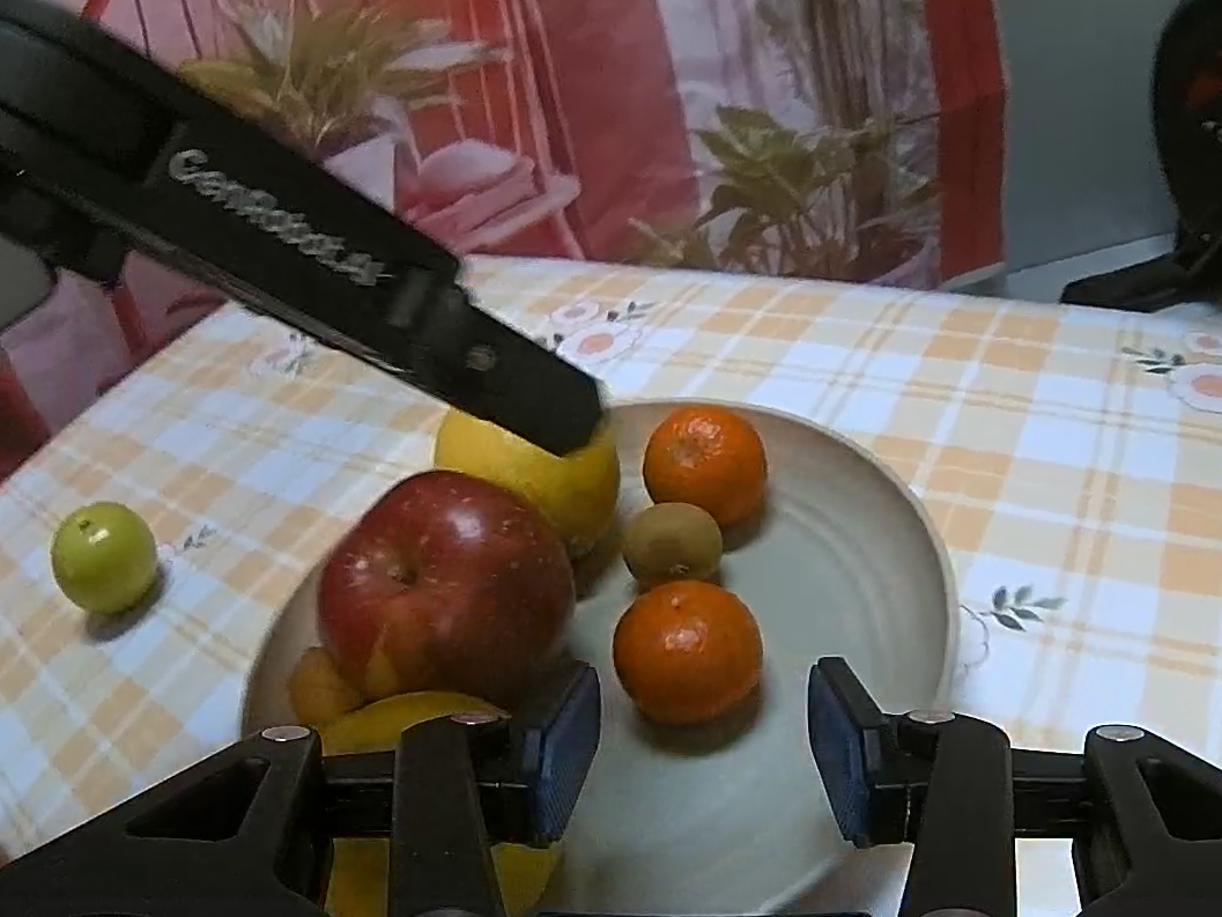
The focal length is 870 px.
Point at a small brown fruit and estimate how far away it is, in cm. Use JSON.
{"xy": [672, 542], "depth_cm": 24.0}
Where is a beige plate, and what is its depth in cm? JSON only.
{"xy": [895, 571], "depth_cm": 22.9}
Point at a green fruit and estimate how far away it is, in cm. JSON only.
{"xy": [105, 556], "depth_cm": 28.2}
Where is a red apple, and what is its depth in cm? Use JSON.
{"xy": [450, 583], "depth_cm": 19.1}
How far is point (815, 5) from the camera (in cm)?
73.5
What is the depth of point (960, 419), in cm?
30.0
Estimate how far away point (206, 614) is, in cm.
29.0
